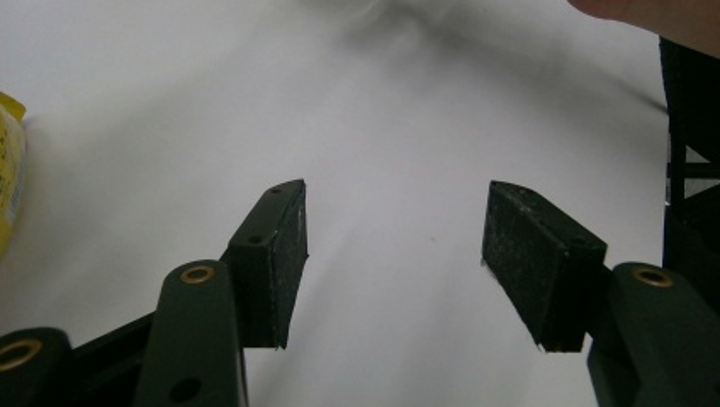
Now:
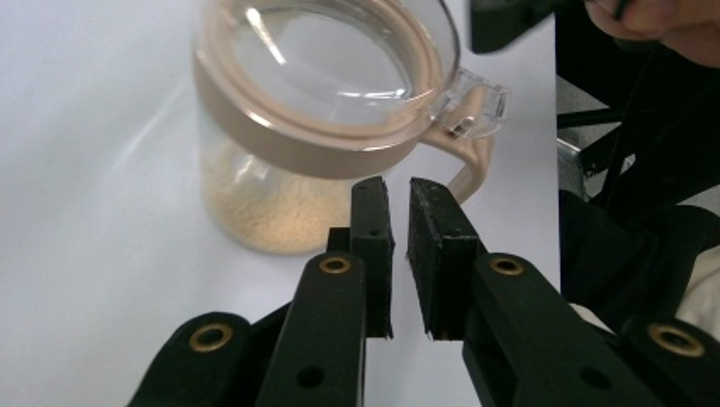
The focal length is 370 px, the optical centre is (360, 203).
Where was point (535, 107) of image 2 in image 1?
[649, 121]
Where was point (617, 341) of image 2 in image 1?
on the gripper
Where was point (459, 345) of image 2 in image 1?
hidden
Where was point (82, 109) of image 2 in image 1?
[289, 55]
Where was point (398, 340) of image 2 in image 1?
hidden
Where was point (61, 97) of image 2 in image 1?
[277, 45]
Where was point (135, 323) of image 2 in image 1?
[317, 210]
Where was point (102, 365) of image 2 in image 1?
hidden
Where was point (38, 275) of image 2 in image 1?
[258, 161]
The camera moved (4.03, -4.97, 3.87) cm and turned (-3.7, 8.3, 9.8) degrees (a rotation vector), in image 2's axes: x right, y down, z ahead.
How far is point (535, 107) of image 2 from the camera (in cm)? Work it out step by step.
Same point in image 1: (649, 121)
Lens distortion: small
Corrected for the turn = (649, 121) rotated by (3.7, -8.3, -9.8) degrees = (558, 64)
Parallax in y = 64 - 107 = -43 px
Pixels from centre = 64 - 203 = -139 px
Depth = (focal length * move down - pixels from centre * move ahead) / parallax = (370 * (-4.97) - (-139) * 3.87) / (-43) = (-1838.9 - (-537.93)) / (-43) = -1300.97 / (-43) = 30.3 cm
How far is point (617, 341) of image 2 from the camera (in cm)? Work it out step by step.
Same point in image 1: it moves with the camera, so can't triangulate
Depth by eye: about 6.1 cm
